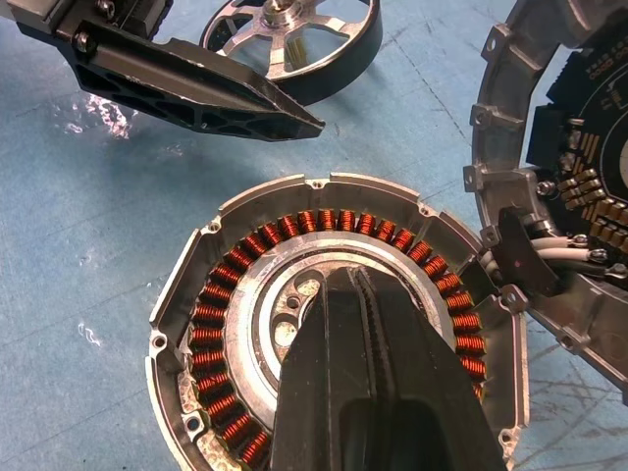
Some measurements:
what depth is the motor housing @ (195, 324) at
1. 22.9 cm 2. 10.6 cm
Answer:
2
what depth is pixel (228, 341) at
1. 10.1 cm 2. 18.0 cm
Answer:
1
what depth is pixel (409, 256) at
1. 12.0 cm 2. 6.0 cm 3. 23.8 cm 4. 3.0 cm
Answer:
1
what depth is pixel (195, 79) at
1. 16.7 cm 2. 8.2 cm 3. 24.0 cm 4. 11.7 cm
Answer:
4
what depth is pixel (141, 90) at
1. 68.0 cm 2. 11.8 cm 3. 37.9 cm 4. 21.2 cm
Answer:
2
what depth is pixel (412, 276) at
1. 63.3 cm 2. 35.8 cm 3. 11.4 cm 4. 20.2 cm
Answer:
3
